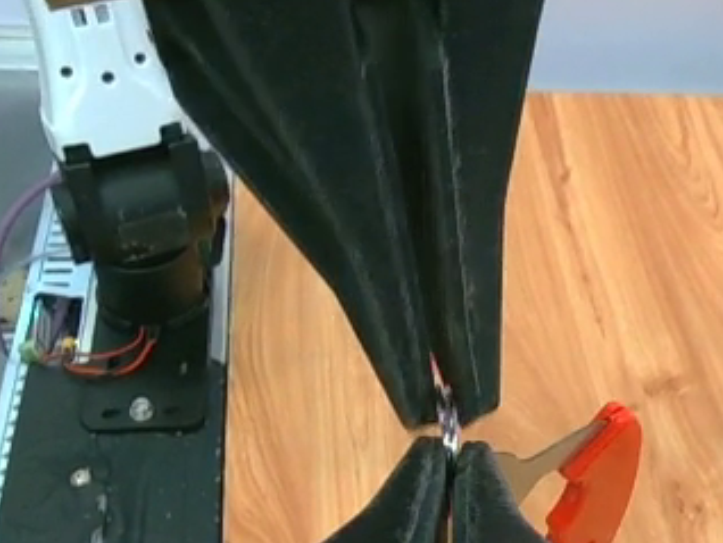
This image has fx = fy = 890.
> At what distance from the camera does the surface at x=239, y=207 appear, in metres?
0.672 metres
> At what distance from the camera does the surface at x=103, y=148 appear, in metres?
0.470 metres
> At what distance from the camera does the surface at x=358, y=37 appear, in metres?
0.113 metres
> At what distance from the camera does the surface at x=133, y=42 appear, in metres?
0.456 metres
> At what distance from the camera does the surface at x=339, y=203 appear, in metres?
0.121 metres
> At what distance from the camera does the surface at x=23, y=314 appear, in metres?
0.599 metres
